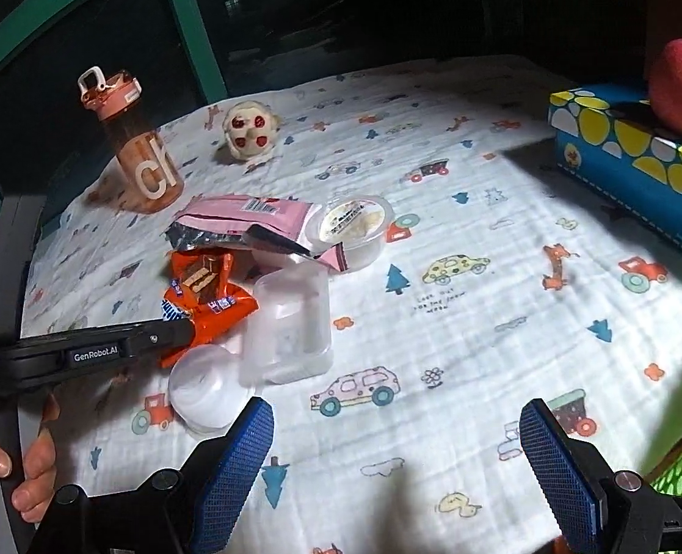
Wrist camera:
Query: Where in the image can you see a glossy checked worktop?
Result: This image doesn't seem to have a glossy checked worktop in it.
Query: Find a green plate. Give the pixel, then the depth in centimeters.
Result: I can't spot any green plate.
